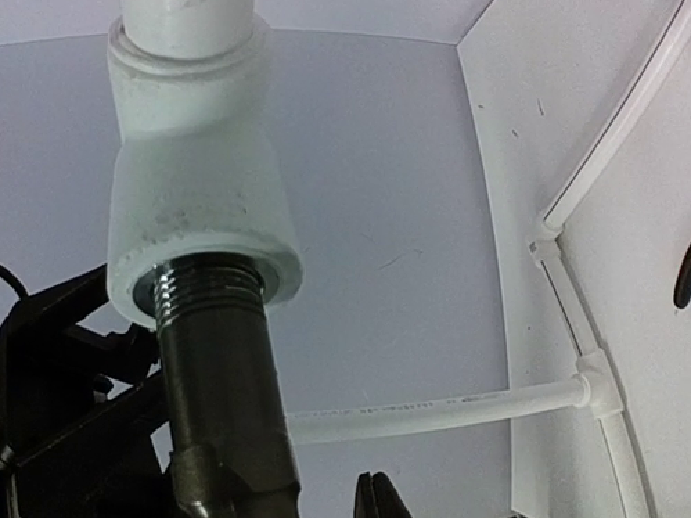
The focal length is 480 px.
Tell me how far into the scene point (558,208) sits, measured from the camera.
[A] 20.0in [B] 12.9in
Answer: [A] 20.0in
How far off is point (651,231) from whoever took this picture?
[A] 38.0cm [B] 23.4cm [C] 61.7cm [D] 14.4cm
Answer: [A] 38.0cm
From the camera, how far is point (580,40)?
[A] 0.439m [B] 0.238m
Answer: [A] 0.439m
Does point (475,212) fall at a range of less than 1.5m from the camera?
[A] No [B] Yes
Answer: [B] Yes
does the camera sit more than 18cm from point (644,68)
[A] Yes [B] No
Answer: [A] Yes
